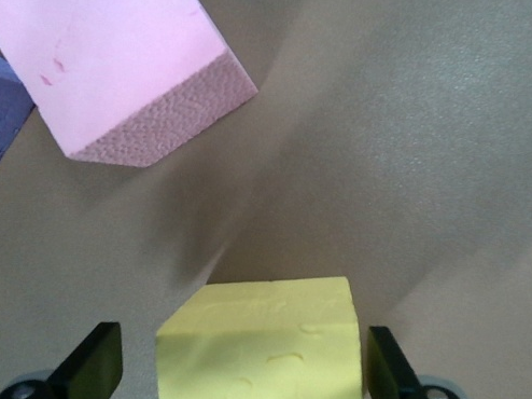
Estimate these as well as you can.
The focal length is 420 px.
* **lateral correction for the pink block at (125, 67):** left
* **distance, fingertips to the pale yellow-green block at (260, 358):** 1.7 inches
